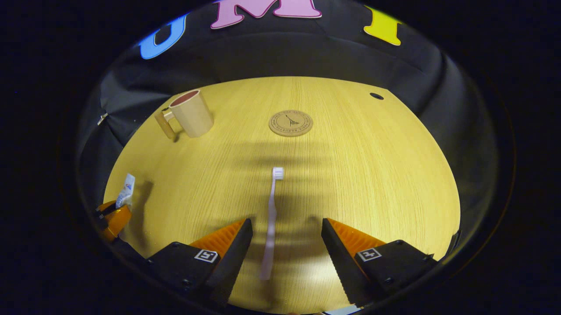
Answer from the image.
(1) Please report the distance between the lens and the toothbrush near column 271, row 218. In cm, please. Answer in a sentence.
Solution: The estimated depth of the toothbrush near column 271, row 218 from the camera is 17.5 cm.
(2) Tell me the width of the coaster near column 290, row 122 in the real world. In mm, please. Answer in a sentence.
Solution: In reality, the coaster near column 290, row 122 is 90 mm wide.
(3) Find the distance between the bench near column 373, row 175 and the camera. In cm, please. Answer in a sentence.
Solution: The estimated depth of the bench near column 373, row 175 from the camera is 20.1 cm.
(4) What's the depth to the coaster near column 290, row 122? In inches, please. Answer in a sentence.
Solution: In this image, the depth of the coaster near column 290, row 122 is roughly 11.1 in.
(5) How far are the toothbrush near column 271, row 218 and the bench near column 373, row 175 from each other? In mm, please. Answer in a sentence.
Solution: A straight line from the toothbrush near column 271, row 218 to the bench near column 373, row 175 would be 180 mm long.
